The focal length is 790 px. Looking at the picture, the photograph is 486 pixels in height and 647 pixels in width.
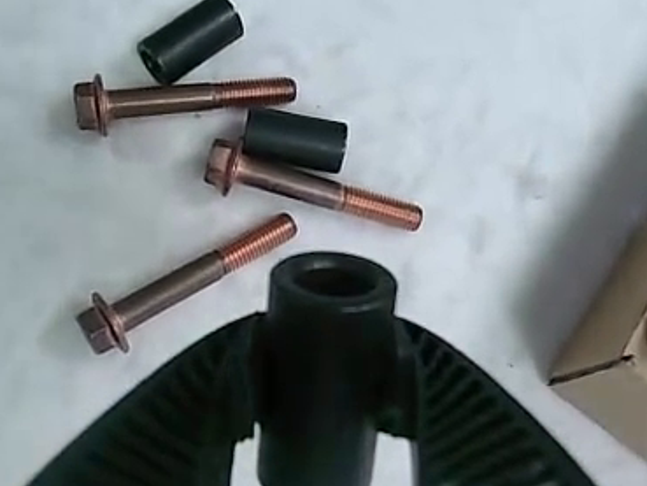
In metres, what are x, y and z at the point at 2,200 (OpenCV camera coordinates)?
(-0.101, -0.013, 0.256)

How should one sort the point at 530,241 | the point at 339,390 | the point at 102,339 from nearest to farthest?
1. the point at 339,390
2. the point at 102,339
3. the point at 530,241

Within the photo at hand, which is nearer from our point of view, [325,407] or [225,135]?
[325,407]

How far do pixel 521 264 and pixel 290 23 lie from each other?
0.120 metres

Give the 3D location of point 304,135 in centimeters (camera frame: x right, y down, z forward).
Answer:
(-0.6, -3.5, 25.9)

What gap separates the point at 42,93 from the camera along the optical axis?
10.55 inches

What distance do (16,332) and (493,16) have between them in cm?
20.1

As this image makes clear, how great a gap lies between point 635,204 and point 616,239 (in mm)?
16

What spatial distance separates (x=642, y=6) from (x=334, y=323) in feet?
0.826

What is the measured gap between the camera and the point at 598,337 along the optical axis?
241mm

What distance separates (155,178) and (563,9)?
0.169 metres

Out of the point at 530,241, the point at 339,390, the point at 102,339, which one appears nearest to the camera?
the point at 339,390

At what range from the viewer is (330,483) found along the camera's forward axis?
0.424 ft

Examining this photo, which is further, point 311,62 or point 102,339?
point 311,62

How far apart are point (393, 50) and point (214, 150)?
3.21 inches

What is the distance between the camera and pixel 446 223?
272 mm

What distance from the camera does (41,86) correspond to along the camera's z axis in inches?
10.58

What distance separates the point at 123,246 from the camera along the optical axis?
0.841 ft

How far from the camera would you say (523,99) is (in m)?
0.289

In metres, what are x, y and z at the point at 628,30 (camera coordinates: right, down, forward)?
(0.120, -0.083, 0.303)

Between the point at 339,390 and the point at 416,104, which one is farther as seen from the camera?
the point at 416,104

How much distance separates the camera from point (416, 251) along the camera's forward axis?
0.268m

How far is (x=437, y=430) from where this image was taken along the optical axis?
0.104m
